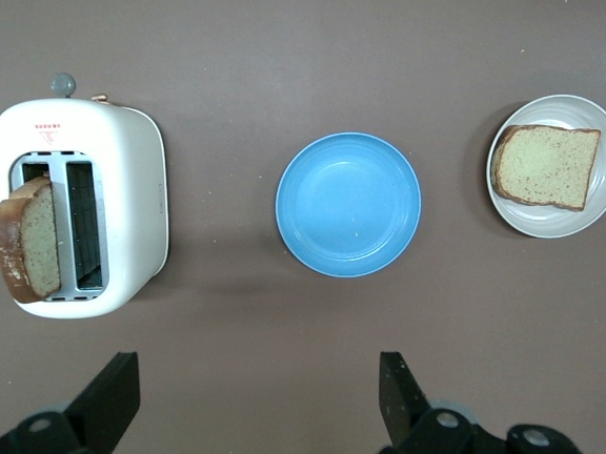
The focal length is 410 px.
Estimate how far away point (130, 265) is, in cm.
42.0
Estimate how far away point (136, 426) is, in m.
0.607
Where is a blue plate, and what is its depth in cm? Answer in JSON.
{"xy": [349, 193], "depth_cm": 56.7}
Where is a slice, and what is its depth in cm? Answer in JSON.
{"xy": [541, 162], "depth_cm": 55.7}
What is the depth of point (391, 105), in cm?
56.0
